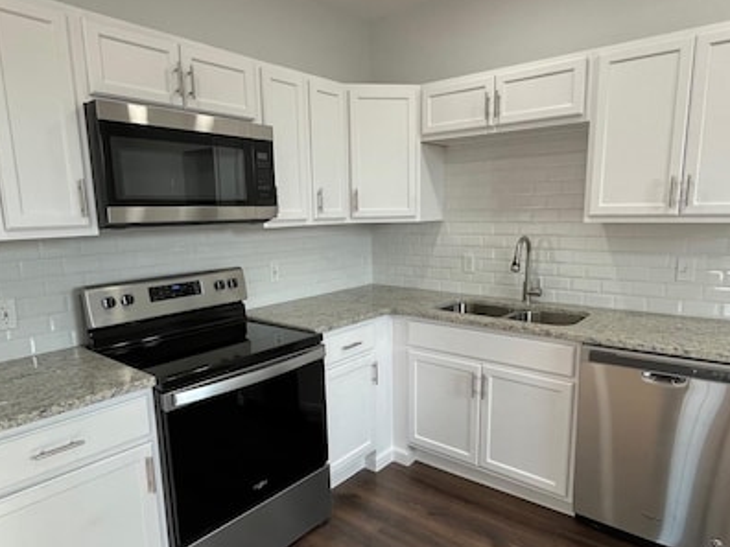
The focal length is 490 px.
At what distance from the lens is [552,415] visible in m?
2.38

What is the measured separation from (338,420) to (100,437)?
124cm

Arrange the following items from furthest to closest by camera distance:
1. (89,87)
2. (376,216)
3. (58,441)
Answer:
(376,216) → (89,87) → (58,441)

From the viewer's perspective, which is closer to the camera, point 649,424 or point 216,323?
point 649,424

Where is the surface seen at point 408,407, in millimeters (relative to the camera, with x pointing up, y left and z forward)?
(-813, -260, 2912)

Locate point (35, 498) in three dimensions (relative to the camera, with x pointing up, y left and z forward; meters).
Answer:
(-0.70, 1.02, 1.48)

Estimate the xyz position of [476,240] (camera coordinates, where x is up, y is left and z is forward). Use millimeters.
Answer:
(206, -727, 3231)

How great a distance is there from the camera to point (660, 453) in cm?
207

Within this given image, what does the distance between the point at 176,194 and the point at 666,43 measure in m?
2.19

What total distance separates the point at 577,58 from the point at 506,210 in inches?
36.7

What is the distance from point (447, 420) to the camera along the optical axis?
2.75 meters

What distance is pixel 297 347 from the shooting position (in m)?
2.19

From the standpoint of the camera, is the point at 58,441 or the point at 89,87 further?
the point at 89,87

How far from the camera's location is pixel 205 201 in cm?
218

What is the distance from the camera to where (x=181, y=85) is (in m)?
2.14

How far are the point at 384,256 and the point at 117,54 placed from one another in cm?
219

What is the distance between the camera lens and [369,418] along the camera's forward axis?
9.15ft

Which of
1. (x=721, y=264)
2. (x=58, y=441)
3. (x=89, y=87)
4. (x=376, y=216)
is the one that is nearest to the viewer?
(x=58, y=441)

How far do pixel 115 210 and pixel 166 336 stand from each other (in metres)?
0.69

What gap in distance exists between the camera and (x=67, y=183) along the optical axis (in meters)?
1.84

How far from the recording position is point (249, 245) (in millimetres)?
2862

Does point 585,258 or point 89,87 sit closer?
point 89,87

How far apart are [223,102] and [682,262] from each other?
238cm
